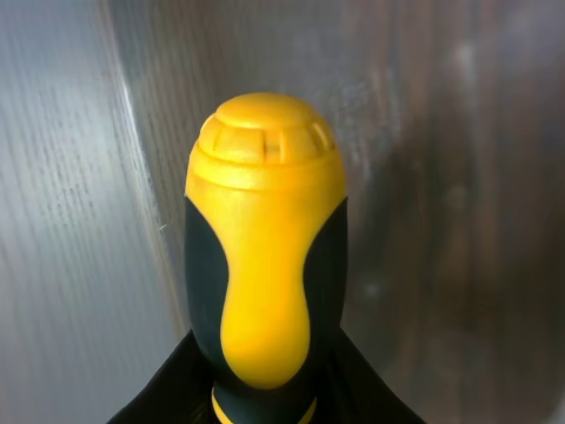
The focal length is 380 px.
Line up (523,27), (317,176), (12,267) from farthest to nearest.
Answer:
1. (12,267)
2. (523,27)
3. (317,176)

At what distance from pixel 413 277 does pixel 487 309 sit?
0.103ft

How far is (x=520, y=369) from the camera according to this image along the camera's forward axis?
157 mm

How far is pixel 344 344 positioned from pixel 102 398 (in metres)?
0.142

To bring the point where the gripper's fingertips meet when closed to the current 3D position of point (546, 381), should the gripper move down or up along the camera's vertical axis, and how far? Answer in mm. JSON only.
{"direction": "down", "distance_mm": 33}

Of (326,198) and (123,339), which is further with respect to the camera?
(123,339)

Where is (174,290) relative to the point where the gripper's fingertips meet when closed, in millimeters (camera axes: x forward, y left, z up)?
(63, 39, 2)

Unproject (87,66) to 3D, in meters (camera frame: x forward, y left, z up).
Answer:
(0.144, 0.076, 0.057)

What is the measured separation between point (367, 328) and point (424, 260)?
35 millimetres

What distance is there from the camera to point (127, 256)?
156 millimetres

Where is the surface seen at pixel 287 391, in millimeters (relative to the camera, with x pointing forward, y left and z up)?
(66, -1, -31)

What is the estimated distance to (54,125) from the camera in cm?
14.8

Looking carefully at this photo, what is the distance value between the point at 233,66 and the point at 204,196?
9.4cm

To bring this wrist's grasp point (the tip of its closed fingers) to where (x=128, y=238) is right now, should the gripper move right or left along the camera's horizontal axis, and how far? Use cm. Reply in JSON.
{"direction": "left", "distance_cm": 5.8}

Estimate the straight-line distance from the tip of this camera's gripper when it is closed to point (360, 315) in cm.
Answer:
7.2

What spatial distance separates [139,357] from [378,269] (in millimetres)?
109

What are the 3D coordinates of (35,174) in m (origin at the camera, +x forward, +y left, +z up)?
(0.152, 0.102, 0.015)

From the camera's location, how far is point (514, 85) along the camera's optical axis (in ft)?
0.456

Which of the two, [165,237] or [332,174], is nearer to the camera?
[332,174]

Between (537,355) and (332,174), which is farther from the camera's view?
(537,355)

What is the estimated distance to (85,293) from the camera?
0.524 feet

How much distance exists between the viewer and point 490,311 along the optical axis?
0.153m

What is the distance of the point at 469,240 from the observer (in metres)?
0.149

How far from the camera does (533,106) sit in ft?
0.460

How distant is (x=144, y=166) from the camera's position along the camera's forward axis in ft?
0.490

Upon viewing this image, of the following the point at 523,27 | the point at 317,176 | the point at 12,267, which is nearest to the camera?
the point at 317,176
